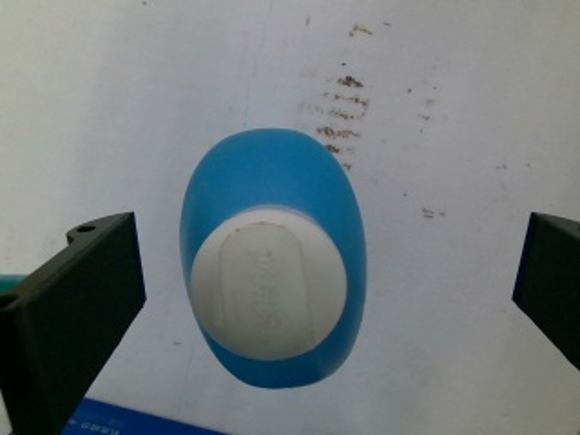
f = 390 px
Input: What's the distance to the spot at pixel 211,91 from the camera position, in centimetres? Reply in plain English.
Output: 25.8 centimetres or so.
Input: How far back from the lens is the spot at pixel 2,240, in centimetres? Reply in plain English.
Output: The camera is 27.2 centimetres from the spot at pixel 2,240.
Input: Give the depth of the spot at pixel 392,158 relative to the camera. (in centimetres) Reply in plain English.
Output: About 26.4 centimetres.
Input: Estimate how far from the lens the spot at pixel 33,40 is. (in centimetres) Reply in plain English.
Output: Roughly 25.4 centimetres.
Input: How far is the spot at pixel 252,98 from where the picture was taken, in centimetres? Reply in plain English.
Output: It's 25.9 centimetres away.
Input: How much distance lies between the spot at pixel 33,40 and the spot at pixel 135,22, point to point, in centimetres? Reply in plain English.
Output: roughly 6.7 centimetres
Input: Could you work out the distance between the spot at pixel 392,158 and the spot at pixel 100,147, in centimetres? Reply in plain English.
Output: I get 19.6 centimetres.
